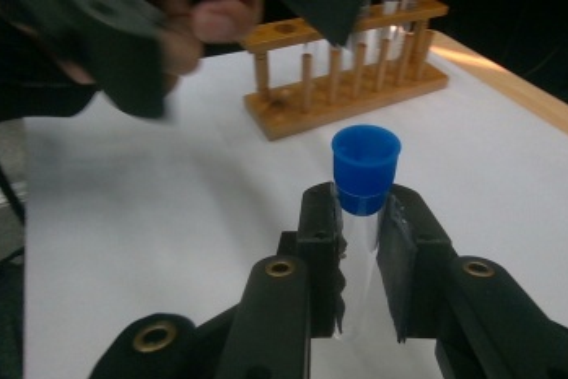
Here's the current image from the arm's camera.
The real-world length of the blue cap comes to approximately 0.8 inches.
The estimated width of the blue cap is 0.5 inches.
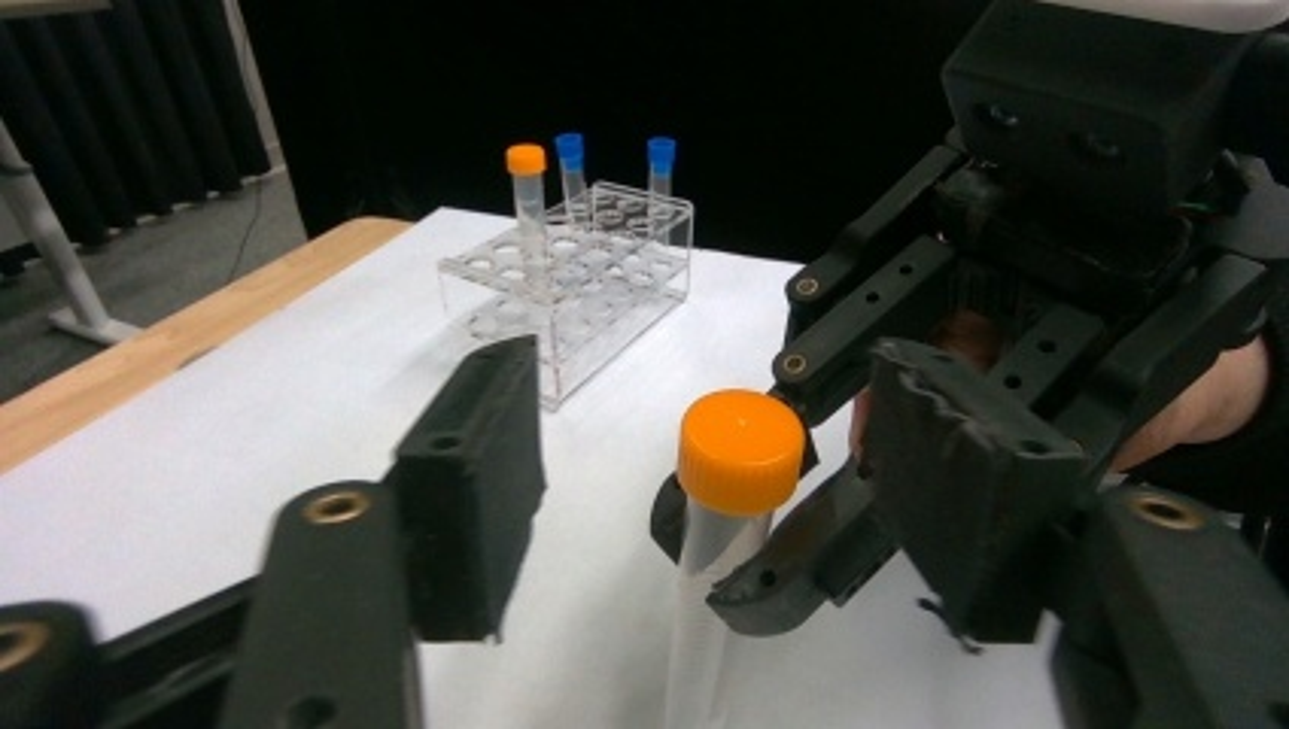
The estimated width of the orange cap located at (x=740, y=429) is 0.8 inches.
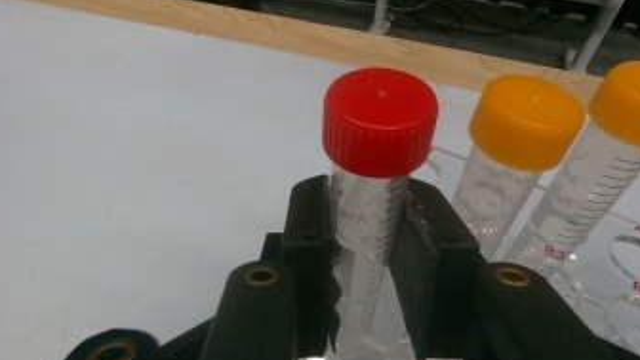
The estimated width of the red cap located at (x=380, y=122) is 0.7 inches.
